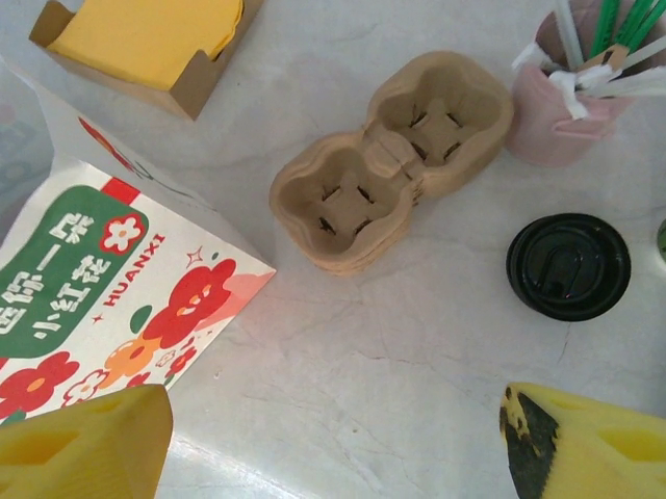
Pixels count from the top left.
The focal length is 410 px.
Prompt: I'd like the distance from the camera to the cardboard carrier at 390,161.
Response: 33.5 cm, roughly.

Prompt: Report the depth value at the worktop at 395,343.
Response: Looks like 38.5 cm.

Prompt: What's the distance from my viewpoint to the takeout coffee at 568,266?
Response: Estimated at 35.0 cm.

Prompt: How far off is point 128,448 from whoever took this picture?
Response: 7.6 cm or so.

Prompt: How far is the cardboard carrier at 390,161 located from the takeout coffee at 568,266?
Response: Around 17.9 cm.

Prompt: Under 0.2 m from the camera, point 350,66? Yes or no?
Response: No

